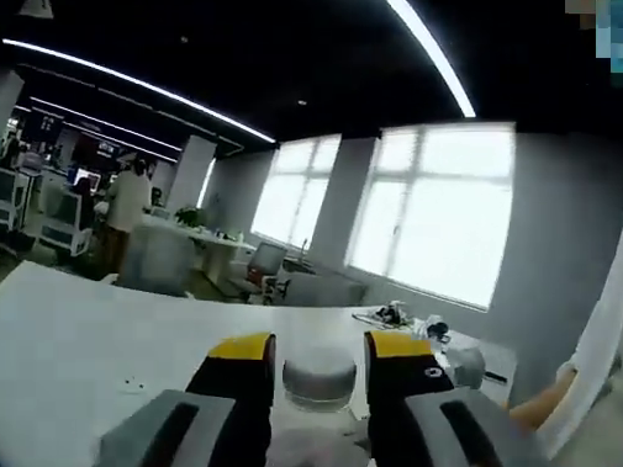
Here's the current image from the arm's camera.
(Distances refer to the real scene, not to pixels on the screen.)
The point at (450,116) and the point at (120,178) are 3.60 m apart.
Depth comparison of the point at (387,206) and the point at (474,268): the farther is the point at (387,206).
The straight-line distance between the point at (363,296) and the point at (172,293) is 1.98 m.
The vector from the point at (387,206) to the point at (474,268) has a length of 1.21 m.
Measured from the camera, the point at (175,285) is 1.50 m away.
Ranking the point at (363,296) and the point at (172,293) by depth, the farther comes out as the point at (363,296).
The depth of the point at (450,116) is 2.38 m.
